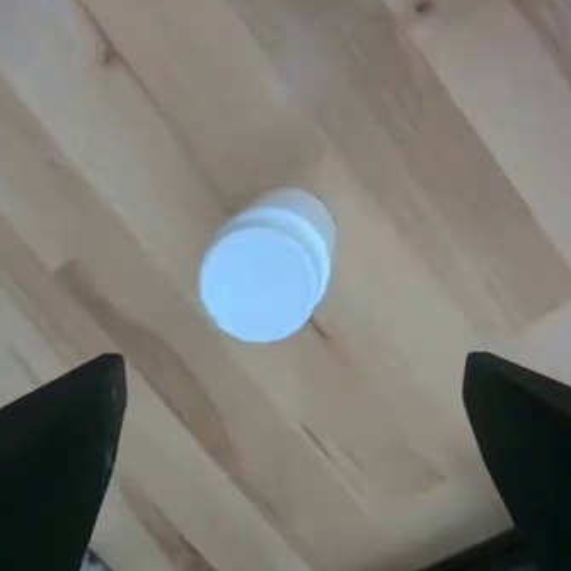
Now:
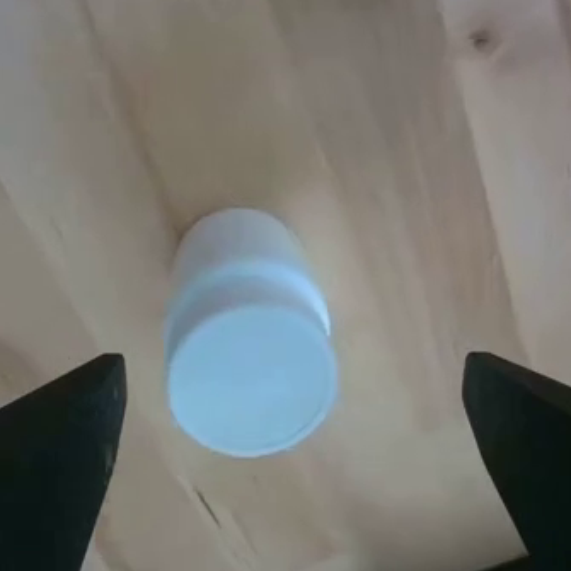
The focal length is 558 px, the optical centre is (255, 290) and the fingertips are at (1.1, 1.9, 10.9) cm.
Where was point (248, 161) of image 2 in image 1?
[270, 152]
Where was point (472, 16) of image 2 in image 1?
out of view
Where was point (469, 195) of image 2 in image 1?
[456, 130]
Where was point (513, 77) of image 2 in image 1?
[462, 25]
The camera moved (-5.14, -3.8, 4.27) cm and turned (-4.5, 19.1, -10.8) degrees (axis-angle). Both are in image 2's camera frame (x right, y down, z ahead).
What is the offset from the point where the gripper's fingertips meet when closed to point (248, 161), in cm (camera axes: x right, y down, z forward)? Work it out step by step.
Same point in image 1: (270, 152)
Lens distortion: small
Corrected for the turn = (270, 152) rotated by (4.5, -19.1, 10.8) degrees = (110, 85)
Shift in x = 110 − 248 = -138 px
Pixels from centre = 110 − 255 = -145 px
Depth = (focal length × move right − pixels from centre × move ahead) ÷ shift = (558 × (-5.14) − (-145) × 4.27) ÷ (-138) = (-2868.12 − (-619.15)) ÷ (-138) = -2248.97 ÷ (-138) = 16.3 cm
Right of the camera = (x − centre x) × depth ÷ focal length = (248 − 255) × 16.3 ÷ 558 = -0.2 cm
Down from the camera = (y − centre y) × depth ÷ focal length = (161 − 290) × 16.3 ÷ 558 = -3.8 cm
From the fingertips = (right, down, depth) − fingertips = (-0.2, -3.8, 16.3) − (1.1, 1.9, 10.9) = (-1.3, -5.7, 5.4) cm
Between the fingers? no
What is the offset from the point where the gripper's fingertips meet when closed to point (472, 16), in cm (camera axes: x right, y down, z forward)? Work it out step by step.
Same point in image 1: out of view, so can't triangulate
Depth by eye ≈ 15.5 cm
Right of the camera = (x − centre x) × depth ÷ focal length = (472 − 255) × 15.5 ÷ 558 = 6.0 cm
Down from the camera = (y − centre y) × depth ÷ focal length = (16 − 290) × 15.5 ÷ 558 = -7.6 cm
From the fingertips = (right, down, depth) − fingertips = (6.0, -7.6, 15.5) − (1.1, 1.9, 10.9) = (4.9, -9.5, 4.6) cm
Between the fingers? no
